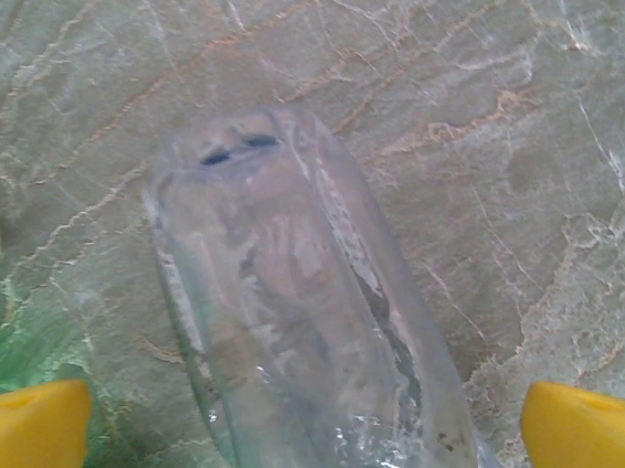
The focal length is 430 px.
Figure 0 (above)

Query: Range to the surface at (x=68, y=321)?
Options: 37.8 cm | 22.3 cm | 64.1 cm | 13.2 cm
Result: 13.2 cm
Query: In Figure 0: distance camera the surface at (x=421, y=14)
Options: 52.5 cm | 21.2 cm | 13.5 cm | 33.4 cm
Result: 13.5 cm
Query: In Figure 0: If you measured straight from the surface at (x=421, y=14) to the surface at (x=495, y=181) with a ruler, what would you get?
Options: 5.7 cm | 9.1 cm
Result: 5.7 cm
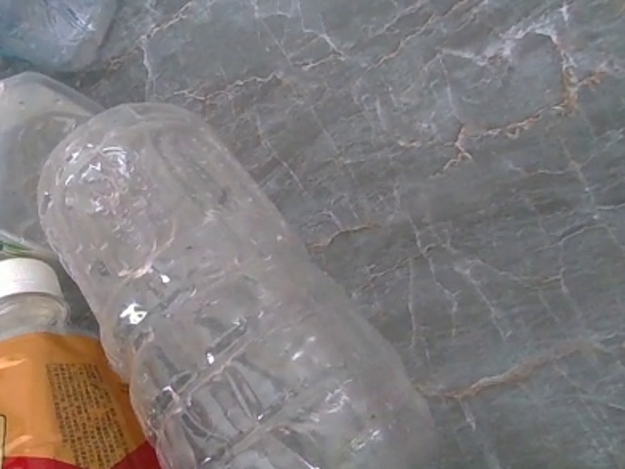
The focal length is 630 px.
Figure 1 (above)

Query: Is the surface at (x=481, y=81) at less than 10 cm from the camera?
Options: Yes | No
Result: No
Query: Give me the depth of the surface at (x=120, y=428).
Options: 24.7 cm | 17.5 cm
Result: 17.5 cm
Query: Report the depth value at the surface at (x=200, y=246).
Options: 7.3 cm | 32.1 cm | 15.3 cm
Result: 15.3 cm
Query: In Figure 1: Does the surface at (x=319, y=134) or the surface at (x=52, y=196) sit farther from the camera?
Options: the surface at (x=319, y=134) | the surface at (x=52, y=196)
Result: the surface at (x=319, y=134)
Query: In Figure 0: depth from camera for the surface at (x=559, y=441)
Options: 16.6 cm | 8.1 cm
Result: 8.1 cm
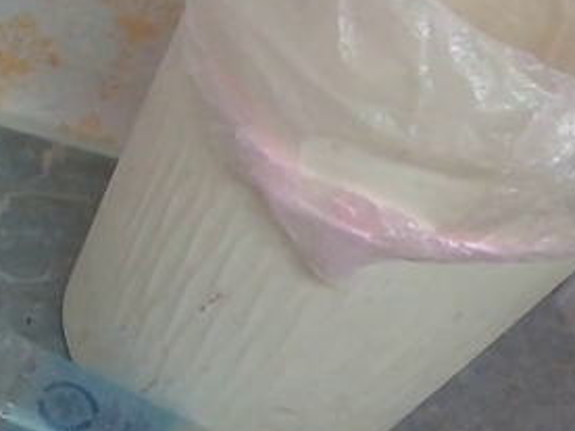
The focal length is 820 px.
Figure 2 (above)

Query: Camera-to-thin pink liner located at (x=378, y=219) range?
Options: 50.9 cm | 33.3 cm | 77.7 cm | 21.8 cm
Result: 33.3 cm
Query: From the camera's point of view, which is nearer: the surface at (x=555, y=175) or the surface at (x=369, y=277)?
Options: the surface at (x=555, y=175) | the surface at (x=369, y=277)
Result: the surface at (x=555, y=175)
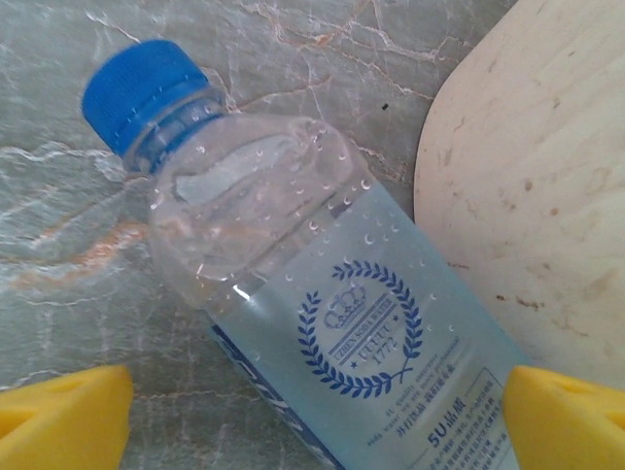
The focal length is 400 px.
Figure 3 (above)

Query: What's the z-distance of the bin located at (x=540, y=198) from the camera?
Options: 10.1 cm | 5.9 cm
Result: 10.1 cm
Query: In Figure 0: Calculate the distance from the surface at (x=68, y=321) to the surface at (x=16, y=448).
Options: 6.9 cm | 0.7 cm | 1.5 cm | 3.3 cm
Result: 6.9 cm
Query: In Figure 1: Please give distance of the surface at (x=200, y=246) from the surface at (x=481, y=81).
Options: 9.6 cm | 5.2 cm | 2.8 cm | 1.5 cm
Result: 9.6 cm
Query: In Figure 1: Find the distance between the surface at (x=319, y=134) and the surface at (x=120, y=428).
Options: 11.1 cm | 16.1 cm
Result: 11.1 cm
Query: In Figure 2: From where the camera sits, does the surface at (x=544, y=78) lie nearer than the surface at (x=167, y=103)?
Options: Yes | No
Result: Yes
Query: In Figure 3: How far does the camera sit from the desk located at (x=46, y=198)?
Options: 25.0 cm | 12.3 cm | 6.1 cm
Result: 12.3 cm
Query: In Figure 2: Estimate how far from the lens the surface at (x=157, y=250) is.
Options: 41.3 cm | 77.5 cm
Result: 41.3 cm
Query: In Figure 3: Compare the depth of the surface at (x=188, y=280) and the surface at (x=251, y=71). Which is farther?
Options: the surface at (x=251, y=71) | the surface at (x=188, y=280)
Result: the surface at (x=251, y=71)
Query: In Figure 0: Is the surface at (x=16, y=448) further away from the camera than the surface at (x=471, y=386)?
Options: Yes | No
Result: No
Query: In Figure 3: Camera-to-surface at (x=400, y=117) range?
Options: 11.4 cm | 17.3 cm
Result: 17.3 cm
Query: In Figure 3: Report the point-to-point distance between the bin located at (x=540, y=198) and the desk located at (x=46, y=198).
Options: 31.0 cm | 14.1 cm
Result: 14.1 cm
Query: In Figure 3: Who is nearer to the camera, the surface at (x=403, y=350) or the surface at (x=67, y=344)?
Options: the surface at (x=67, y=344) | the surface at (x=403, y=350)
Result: the surface at (x=403, y=350)
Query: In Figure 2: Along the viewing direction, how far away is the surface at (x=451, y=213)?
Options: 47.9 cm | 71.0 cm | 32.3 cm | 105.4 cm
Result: 32.3 cm
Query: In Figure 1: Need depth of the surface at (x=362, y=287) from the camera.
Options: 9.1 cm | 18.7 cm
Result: 18.7 cm
